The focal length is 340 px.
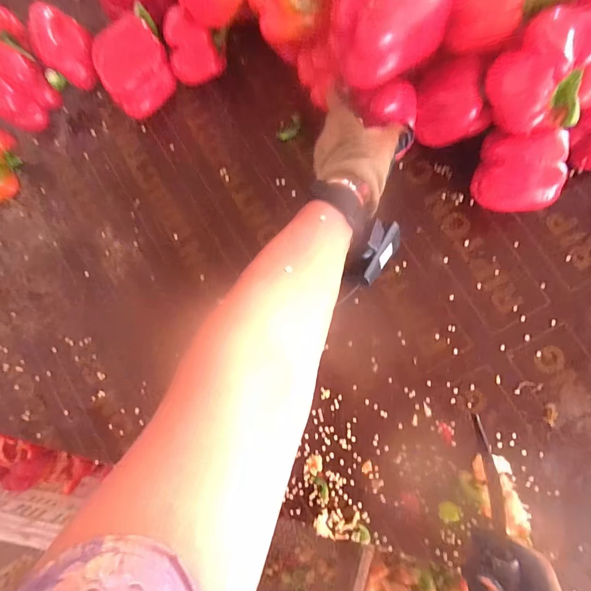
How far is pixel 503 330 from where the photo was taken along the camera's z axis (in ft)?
1.352

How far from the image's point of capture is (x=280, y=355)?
224mm

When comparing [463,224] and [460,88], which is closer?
[460,88]

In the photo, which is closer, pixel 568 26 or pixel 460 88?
pixel 568 26

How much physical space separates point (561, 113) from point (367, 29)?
195mm

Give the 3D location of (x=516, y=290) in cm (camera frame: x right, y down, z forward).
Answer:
(26.3, -0.3, 41.5)

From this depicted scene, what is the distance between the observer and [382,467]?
1.319ft

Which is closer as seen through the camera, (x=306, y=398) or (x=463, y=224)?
(x=306, y=398)

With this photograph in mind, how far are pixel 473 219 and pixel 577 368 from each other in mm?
209

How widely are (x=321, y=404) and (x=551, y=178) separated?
0.350 meters

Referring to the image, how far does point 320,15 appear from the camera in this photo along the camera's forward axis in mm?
347

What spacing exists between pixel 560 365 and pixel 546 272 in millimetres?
109

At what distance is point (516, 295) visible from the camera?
16.32 inches

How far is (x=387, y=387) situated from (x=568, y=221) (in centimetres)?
28.7

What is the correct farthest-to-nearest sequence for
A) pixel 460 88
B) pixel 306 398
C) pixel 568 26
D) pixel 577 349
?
pixel 577 349, pixel 460 88, pixel 568 26, pixel 306 398

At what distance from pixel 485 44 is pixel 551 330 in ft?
1.023

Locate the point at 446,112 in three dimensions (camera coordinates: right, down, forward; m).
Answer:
(0.159, -0.191, 0.374)

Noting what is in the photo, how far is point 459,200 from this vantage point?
0.428 metres

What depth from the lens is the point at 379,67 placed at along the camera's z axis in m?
0.346

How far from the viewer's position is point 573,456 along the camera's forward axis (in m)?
0.391

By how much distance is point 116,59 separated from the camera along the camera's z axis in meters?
0.410

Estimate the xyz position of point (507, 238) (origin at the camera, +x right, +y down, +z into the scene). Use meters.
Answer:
(0.253, -0.066, 0.420)

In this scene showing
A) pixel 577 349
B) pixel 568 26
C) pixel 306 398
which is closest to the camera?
pixel 306 398
